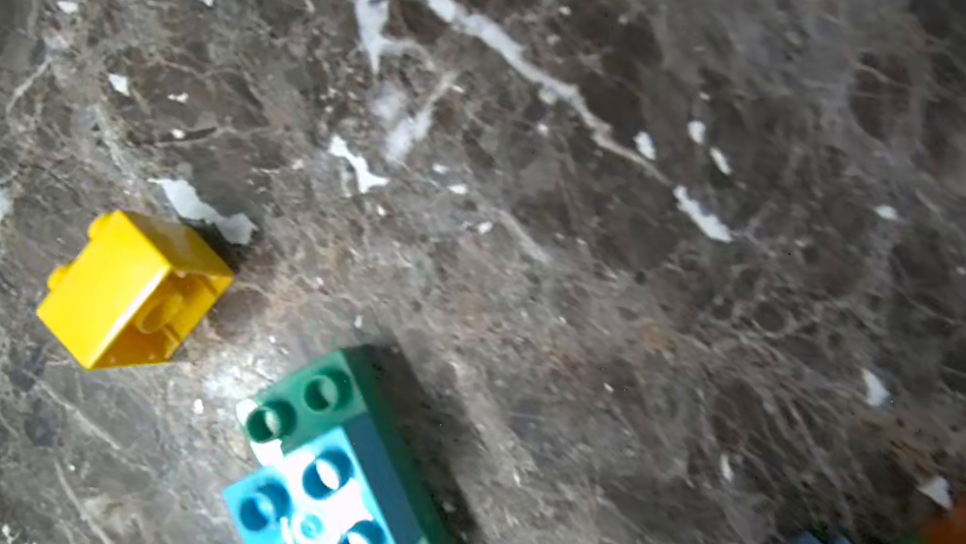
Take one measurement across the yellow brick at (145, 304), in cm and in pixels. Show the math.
Physical size: about 3.6 cm
Endpoints: (82, 252), (184, 337)
Apparent size = sqrt((184 - 82)^2 + (337 - 252)^2) = 133 px
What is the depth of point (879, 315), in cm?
17.0
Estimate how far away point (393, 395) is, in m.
0.186
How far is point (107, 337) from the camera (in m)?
0.162
